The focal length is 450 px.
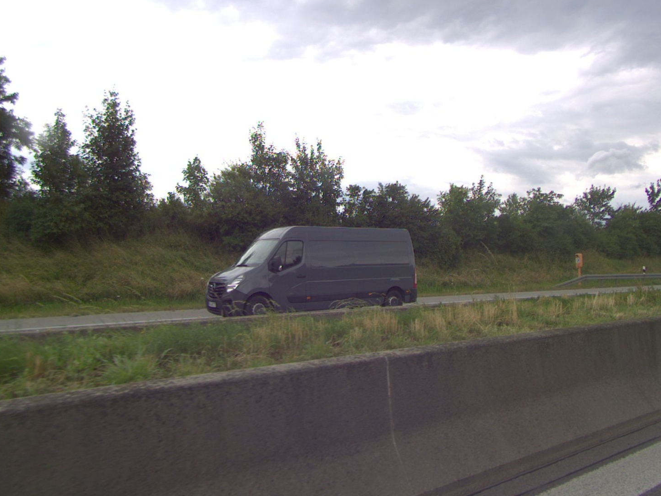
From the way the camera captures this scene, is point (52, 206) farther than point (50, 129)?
No

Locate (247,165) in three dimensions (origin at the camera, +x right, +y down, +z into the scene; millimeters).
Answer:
(-4535, -4324, 24185)

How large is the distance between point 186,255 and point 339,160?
1185 centimetres

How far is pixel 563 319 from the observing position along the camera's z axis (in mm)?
4536

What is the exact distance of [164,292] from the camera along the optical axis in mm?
17746

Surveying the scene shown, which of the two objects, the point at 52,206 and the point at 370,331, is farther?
the point at 52,206

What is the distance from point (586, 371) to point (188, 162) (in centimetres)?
2230

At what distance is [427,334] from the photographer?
395 cm

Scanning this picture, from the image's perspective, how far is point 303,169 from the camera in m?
27.2

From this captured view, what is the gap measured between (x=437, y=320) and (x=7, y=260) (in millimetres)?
18158

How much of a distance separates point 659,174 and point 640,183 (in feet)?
6.99

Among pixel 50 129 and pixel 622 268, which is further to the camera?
pixel 622 268

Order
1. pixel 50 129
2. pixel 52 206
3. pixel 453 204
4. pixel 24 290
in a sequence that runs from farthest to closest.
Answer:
pixel 453 204
pixel 50 129
pixel 52 206
pixel 24 290

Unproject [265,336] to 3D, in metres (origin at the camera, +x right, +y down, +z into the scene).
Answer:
(-0.49, 0.63, 3.32)

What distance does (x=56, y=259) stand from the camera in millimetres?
17252

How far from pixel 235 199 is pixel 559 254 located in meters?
29.0

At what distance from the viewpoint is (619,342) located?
4.54 metres

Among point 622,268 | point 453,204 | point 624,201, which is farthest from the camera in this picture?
point 624,201

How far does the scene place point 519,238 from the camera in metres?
37.2

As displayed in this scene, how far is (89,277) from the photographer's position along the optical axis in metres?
17.0

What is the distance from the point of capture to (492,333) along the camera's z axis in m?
3.95

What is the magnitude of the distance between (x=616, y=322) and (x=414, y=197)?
2567cm

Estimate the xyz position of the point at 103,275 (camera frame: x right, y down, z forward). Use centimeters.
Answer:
(-898, 106, 1703)
